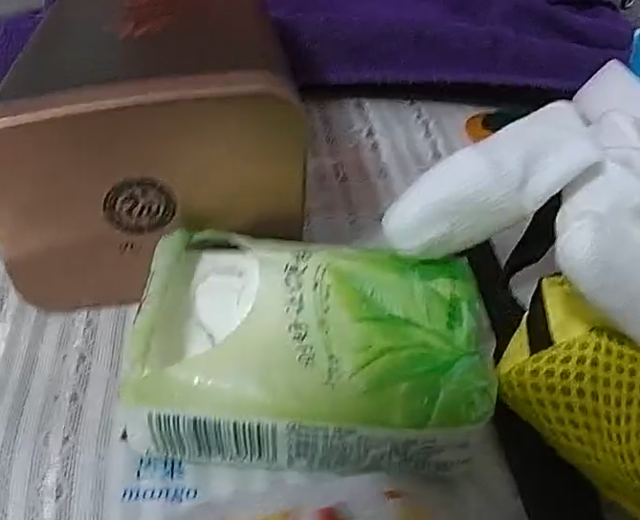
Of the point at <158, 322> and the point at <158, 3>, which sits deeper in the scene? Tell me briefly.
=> The point at <158, 3> is more distant.
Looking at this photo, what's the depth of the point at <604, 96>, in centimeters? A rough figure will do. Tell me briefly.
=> Estimated at 21 centimeters.
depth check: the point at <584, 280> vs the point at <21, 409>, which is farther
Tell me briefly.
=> The point at <21, 409> sits farther back.
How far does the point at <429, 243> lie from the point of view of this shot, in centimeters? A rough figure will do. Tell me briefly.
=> Roughly 14 centimeters from the viewpoint.
